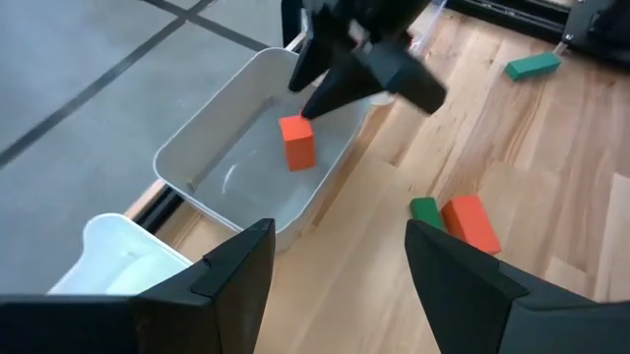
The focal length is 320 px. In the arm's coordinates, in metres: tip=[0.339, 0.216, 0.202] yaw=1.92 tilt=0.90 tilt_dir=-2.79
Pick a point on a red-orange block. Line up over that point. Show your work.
Red-orange block: pixel (293, 124)
Going straight down, the gripper lands at: (329, 320)
Gap right in the image ≈ -0.034 m
Gap up in the image ≈ 0.174 m
Image right, in the arm's axes = (cos(yaw), sin(yaw)) = (cos(1.92), sin(1.92)) = (-0.342, 0.940)
Image up, in the arm's axes = (-sin(yaw), cos(yaw)) = (-0.940, -0.342)
Move = gap right * image right + gap up * image up = -0.034 * (-0.342, 0.940) + 0.174 * (-0.940, -0.342) = (-0.152, -0.091) m
Goal = tip + move = (0.339, 0.216) + (-0.152, -0.091) = (0.187, 0.125) m
Length of the move = sqrt((-0.152)^2 + (-0.091)^2) = 0.177 m
Lined up already (within 0.02 m)? 0.177 >= 0.02, so no
